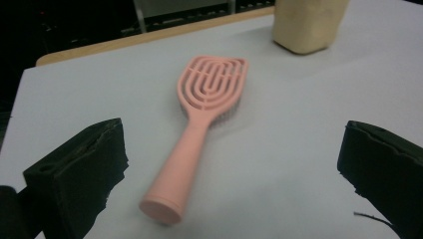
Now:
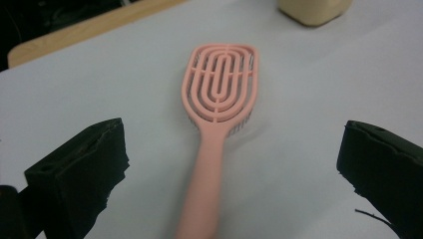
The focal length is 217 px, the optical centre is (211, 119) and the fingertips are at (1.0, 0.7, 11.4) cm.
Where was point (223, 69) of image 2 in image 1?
[217, 72]
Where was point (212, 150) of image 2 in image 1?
[196, 129]
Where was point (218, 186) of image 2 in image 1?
[196, 162]
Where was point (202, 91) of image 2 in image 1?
[195, 86]
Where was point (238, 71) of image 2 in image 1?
[229, 74]
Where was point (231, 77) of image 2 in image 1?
[223, 77]
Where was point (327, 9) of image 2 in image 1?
[312, 39]
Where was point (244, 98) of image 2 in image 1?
[232, 92]
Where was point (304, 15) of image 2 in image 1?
[293, 44]
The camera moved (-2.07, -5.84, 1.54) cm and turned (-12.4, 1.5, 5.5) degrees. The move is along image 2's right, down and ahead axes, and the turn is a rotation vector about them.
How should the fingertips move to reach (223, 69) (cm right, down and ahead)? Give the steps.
Same point in image 1: (217, 72)
Lens distortion: small
Without the rotation = (217, 72) rotated by (12.4, -1.5, -5.5) degrees = (204, 20)
Parallax in y = 20 - 69 = -49 px
Pixels from centre = 20 - 119 = -99 px
Depth = (focal length · move down - pixels from centre · move ahead) / parallax = (217 · (-5.84) - (-99) · 1.54) / (-49) = (-1267.28 - (-152.46)) / (-49) = -1114.82 / (-49) = 22.8 cm
Right of the camera = (x - centre x) · depth / focal length = (223 - 211) · 22.8 / 217 = 1.3 cm
Down from the camera = (y - centre y) · depth / focal length = (69 - 119) · 22.8 / 217 = -5.3 cm
From the fingertips = (right, down, depth) - fingertips = (1.3, -5.3, 22.8) - (1.0, 0.7, 11.4) = (0.3, -6.0, 11.4) cm
Would closing now pinch that exact spot? no
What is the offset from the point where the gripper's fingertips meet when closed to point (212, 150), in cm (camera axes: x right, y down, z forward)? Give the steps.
Same point in image 1: (196, 129)
Lens distortion: small
Without the rotation = (196, 129) rotated by (12.4, -1.5, -5.5) degrees = (189, 83)
Parallax in y = 83 - 150 = -67 px
Pixels from centre = 83 - 119 = -36 px
Depth = (focal length · move down - pixels from centre · move ahead) / parallax = (217 · (-5.84) - (-36) · 1.54) / (-67) = (-1267.28 - (-55.44)) / (-67) = -1211.84 / (-67) = 18.1 cm
Right of the camera = (x - centre x) · depth / focal length = (212 - 211) · 18.1 / 217 = 0.1 cm
Down from the camera = (y - centre y) · depth / focal length = (150 - 119) · 18.1 / 217 = 2.6 cm
From the fingertips = (right, down, depth) - fingertips = (0.1, 2.6, 18.1) - (1.0, 0.7, 11.4) = (-0.9, 1.9, 6.7) cm
Would closing now pinch that exact spot? no
